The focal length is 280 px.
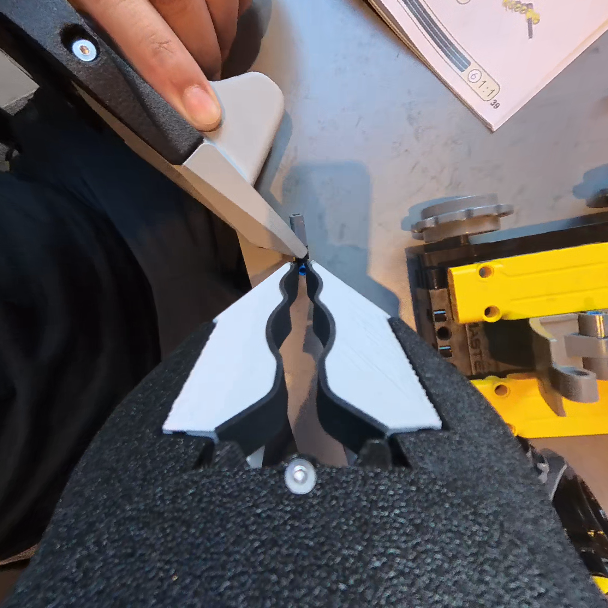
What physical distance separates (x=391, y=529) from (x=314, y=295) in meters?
0.088

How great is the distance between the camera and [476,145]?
0.464 feet

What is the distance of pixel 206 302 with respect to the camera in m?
0.300

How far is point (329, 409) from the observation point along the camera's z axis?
0.073 meters

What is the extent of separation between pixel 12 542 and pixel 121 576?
0.948 feet

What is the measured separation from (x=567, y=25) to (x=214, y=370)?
8.39 inches

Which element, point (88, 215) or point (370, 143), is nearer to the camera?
point (370, 143)

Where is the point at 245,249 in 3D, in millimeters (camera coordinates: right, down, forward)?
(-35, -33, 167)

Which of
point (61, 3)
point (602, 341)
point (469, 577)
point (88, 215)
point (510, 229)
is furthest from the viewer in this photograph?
point (88, 215)

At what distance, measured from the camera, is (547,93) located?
134 millimetres

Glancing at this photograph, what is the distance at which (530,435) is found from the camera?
0.381 ft

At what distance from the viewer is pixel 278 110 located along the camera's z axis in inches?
4.70

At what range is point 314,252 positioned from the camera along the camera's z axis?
161mm

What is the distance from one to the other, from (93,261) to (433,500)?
28.5 centimetres

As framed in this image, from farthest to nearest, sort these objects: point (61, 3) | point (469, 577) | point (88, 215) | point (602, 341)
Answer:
point (88, 215) > point (602, 341) > point (61, 3) > point (469, 577)

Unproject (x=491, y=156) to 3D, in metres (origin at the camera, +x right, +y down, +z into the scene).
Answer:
(0.094, -0.075, 0.141)

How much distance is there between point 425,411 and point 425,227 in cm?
8.2

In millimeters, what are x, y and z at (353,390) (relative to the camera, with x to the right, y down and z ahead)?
(13, 22, 73)

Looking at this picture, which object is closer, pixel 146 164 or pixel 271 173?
pixel 271 173

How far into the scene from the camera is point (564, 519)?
5.17 inches

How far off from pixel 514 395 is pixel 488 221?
2.78 inches

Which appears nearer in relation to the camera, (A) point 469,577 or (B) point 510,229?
(A) point 469,577

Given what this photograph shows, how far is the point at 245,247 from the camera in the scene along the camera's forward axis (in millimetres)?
167
